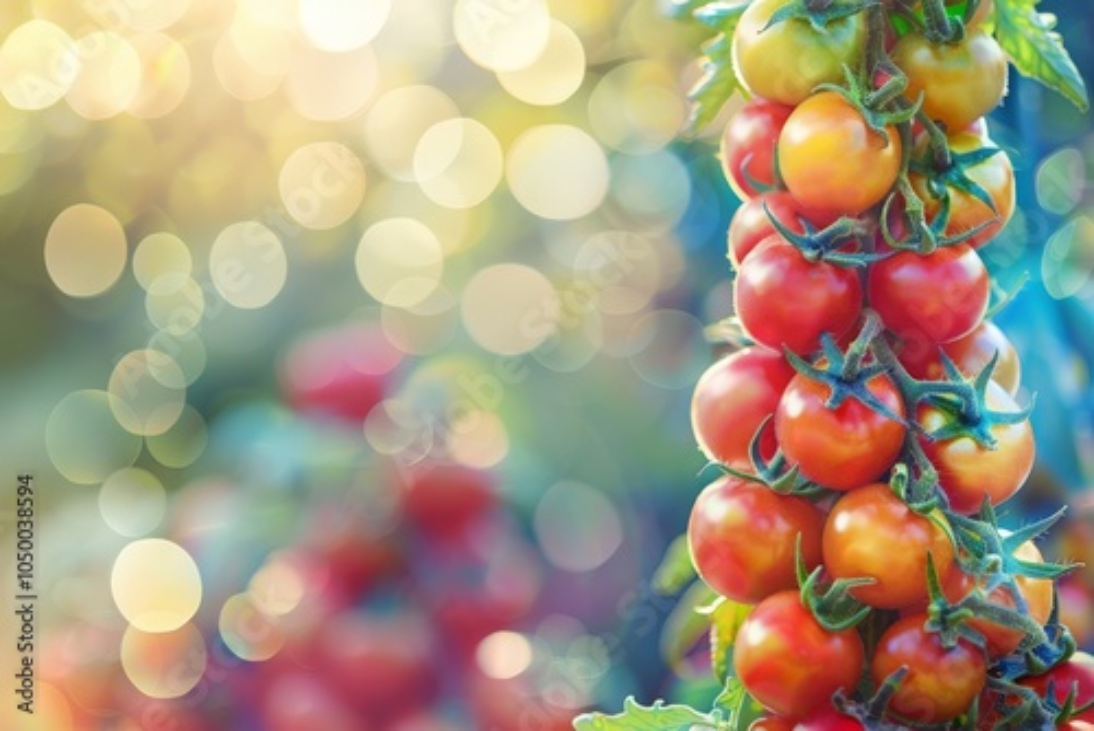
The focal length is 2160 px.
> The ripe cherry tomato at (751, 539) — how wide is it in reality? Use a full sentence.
In reality, the ripe cherry tomato at (751, 539) is 2.9 cm wide.
